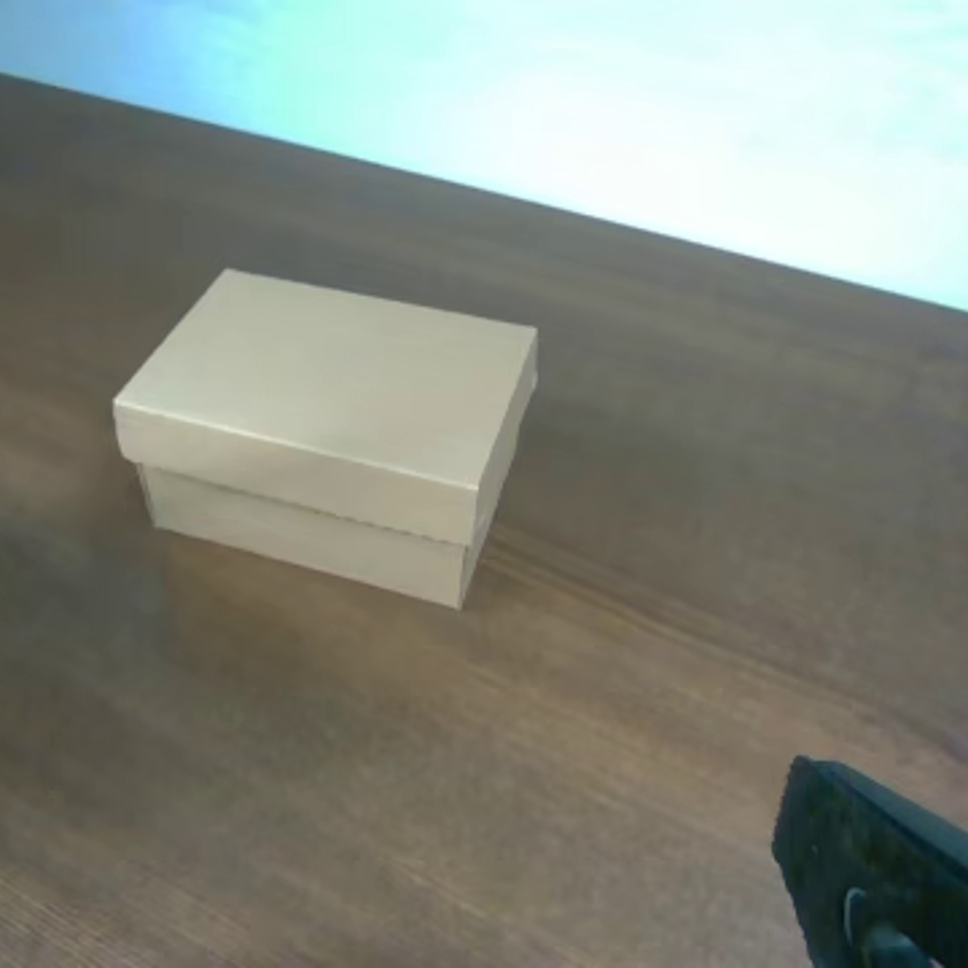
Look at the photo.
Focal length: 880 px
### how far do the fingers have to go forward to get to the box at (x=321, y=404)
[inches]
around 14.0 inches

### With respect to the gripper, is the box at (x=321, y=404) located on the left or on the right?
left

